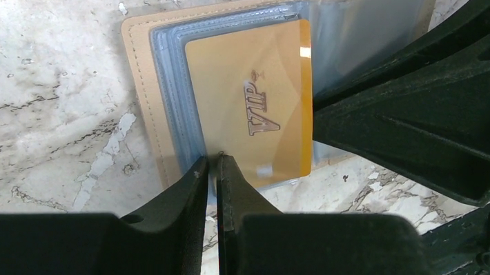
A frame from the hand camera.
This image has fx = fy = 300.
Q1. How far in the gripper's pointing direction does the gold card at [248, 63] lie beyond the fingertips in millimetres? Leave out the unit.
A1. 27

Q2. By how much, and which way, is the gold card off to the side of the gripper in millimetres? Leave out the unit. Use signs: + is right.
A2. +17

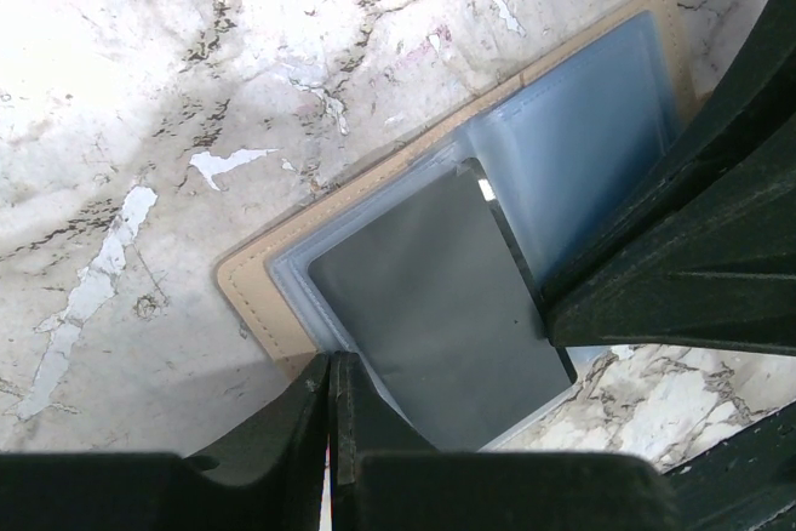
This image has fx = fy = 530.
Q3. How far in the gripper's pointing direction does the dark grey card lie beyond the fingertips in millimetres? Leave out the unit.
A3. 17

Q4. By how much, and which way, is the dark grey card off to the side of the gripper in millimetres? Leave out the unit. Positive means right.
A4. +25

